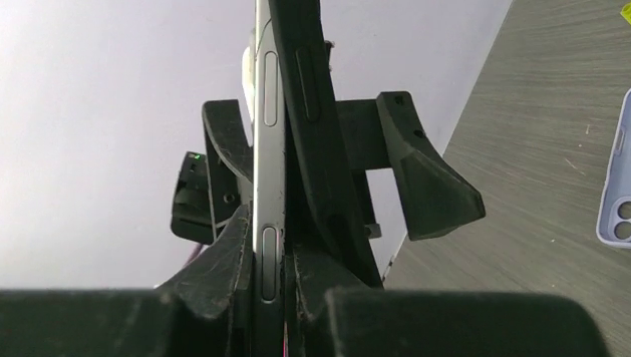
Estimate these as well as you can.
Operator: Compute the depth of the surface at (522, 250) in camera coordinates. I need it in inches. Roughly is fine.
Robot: 19
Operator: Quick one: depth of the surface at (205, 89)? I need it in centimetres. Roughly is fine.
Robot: 69
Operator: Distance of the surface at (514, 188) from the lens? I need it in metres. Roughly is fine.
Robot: 0.53
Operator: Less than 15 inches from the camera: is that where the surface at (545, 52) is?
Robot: no
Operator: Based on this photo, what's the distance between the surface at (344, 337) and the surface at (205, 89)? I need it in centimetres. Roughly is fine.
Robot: 70
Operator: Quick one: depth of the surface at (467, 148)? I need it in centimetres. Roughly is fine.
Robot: 65
